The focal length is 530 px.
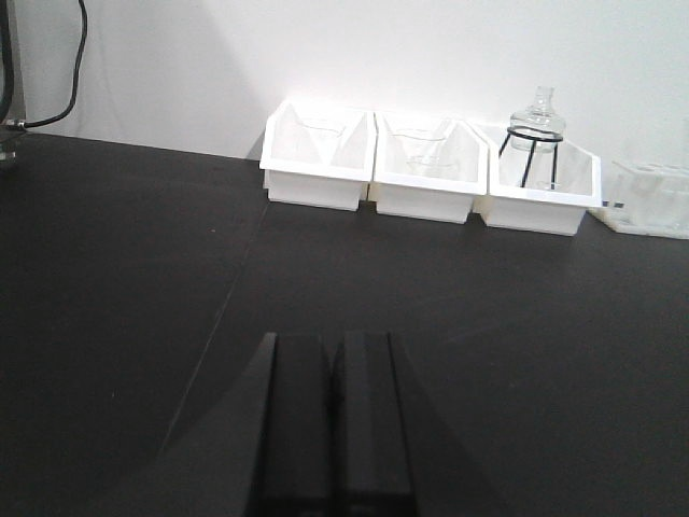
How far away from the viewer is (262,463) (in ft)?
0.251

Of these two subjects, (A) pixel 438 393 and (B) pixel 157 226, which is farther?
(B) pixel 157 226

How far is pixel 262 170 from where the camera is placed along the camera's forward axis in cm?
89.3

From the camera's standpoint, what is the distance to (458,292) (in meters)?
0.570

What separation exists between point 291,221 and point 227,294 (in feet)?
0.698

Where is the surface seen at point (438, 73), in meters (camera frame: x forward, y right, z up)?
(0.890, 0.178, 0.271)

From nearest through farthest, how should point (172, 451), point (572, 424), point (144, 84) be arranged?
point (172, 451), point (572, 424), point (144, 84)

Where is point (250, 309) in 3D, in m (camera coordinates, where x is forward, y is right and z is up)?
(0.489, -0.074, -0.066)

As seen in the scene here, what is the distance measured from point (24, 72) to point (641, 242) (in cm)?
99.9

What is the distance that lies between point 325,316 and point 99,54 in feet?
2.176

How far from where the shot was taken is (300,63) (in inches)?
35.01

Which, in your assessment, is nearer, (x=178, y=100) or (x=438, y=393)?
(x=438, y=393)

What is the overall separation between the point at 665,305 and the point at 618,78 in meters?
0.453

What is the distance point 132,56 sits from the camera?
890 mm

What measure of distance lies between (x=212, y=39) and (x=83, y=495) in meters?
0.746

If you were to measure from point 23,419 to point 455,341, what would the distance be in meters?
0.337

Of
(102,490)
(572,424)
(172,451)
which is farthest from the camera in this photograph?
(572,424)

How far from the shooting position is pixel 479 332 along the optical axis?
1.644ft

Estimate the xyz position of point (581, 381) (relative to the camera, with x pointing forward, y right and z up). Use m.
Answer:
(0.448, 0.208, -0.120)

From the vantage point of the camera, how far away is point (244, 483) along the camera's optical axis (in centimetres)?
6.8

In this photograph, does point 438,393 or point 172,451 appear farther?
point 438,393

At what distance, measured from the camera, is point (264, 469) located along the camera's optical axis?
0.077 metres

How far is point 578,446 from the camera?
37.7 cm
